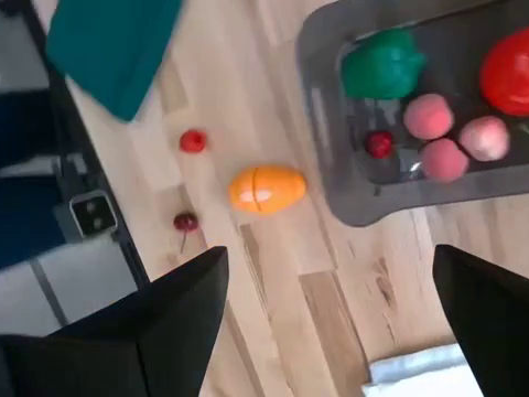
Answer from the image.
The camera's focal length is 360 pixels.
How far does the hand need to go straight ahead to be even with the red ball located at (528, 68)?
13.6 cm
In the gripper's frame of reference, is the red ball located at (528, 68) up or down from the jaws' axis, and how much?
Up: 5.5 cm
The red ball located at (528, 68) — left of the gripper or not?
No
